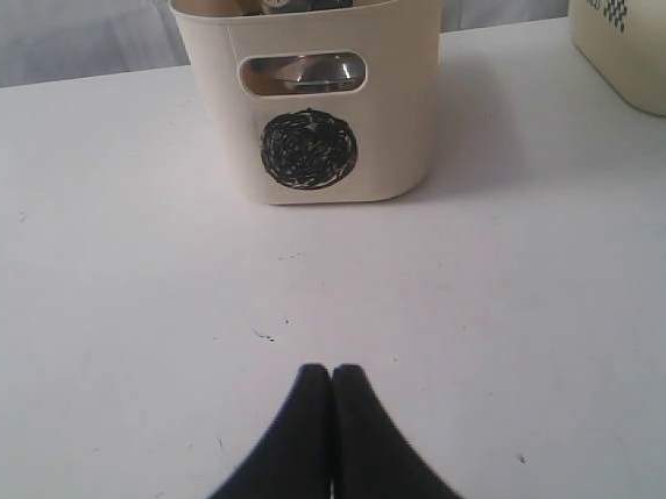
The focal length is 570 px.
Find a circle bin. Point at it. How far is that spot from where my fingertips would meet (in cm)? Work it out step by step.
Where the fingertips would meet: at (330, 406), depth ≈ 12.0 cm
Circle bin: at (318, 98), depth ≈ 36.3 cm
Ahead = object depth − fingertip depth = 36.3 − 12.0 = 24.3 cm
Right of the fingertips ≈ -0.4 cm
Down from the fingertips ≈ -13.0 cm
Total distance = √(ahead² + right² + down²) = √(24.3² + (-0.4)² + (-13.0)²) = 27.6 cm
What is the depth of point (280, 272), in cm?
37.7
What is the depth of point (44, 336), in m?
0.354
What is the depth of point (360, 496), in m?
0.072
